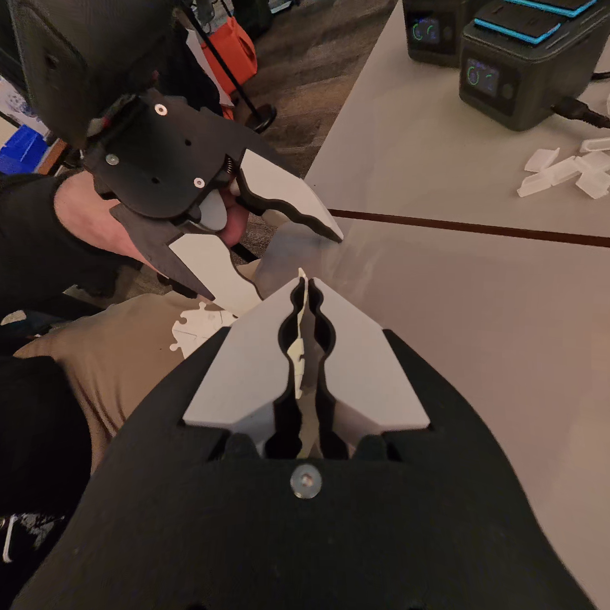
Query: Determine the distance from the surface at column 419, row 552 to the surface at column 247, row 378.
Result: 52 millimeters
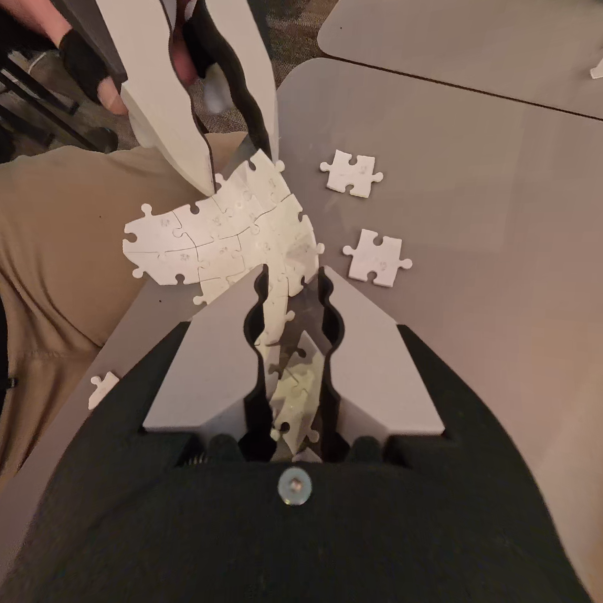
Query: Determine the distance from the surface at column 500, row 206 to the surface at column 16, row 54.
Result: 2697 millimeters
